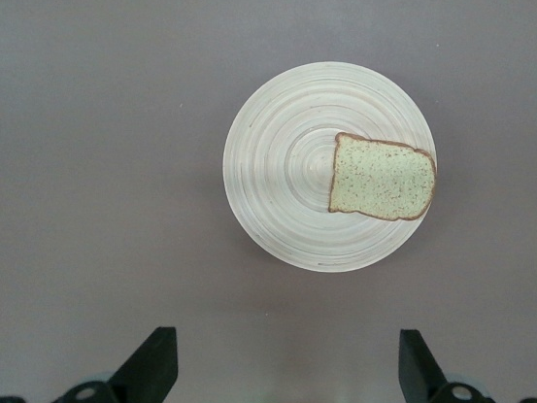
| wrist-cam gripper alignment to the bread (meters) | right: 0.104, then up: 0.052 |
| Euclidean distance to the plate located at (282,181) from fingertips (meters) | 0.403 |
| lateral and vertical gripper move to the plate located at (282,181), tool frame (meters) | left: 0.037, then up: 0.047 |
